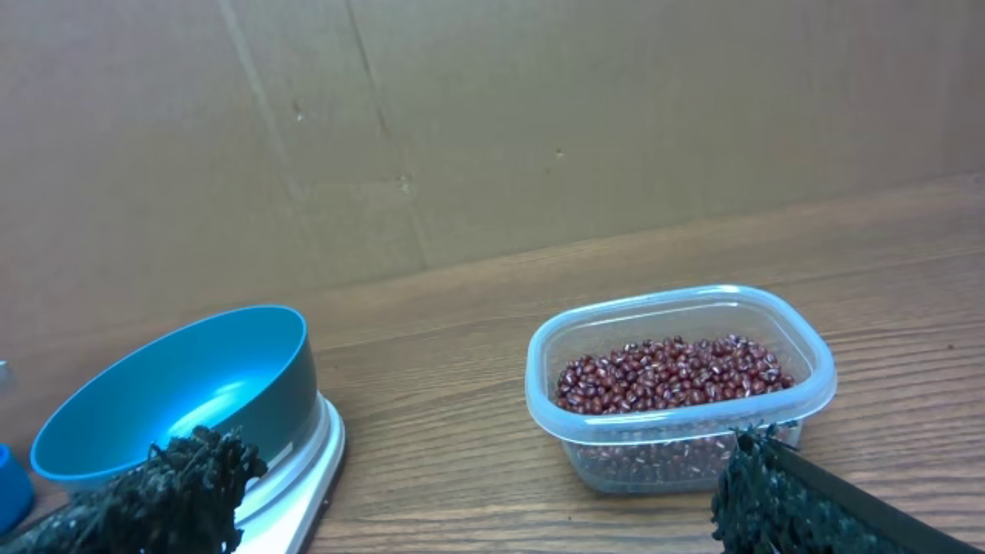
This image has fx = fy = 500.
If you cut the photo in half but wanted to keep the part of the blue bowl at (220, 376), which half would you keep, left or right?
Left.
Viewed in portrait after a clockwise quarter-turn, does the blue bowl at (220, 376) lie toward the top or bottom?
Top.
